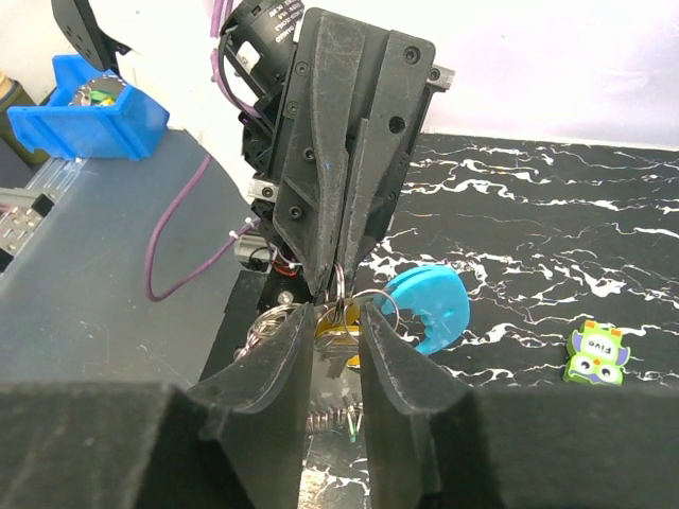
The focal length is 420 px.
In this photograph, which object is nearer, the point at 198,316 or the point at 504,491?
the point at 504,491

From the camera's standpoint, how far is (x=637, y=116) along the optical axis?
0.590 meters

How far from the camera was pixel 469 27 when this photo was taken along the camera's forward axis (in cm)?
55.4

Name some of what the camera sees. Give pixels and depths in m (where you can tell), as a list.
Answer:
- keyring (341,284)
- small green owl tile (593,355): 0.422 m
- yellow-headed key (337,339)
- spring (342,413)

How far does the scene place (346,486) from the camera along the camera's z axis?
15.98 inches

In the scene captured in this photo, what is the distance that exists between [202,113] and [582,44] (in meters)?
0.488

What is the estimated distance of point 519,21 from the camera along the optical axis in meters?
0.532

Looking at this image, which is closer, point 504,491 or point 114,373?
point 504,491

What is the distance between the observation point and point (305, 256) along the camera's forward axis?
0.183 meters

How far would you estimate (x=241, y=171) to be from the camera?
42.6 cm

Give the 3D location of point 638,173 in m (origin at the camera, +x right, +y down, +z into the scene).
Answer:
(0.405, -0.116, 0.558)

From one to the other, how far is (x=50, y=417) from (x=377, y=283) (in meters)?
0.496

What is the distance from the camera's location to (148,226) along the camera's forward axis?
2.081 ft

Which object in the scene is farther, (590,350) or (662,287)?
(662,287)

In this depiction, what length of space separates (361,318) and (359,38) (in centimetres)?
12.4

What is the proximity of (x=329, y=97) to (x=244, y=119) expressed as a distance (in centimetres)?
17.0

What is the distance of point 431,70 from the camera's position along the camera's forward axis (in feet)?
0.607

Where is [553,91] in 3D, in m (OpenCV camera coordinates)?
(0.308, -0.241, 0.595)
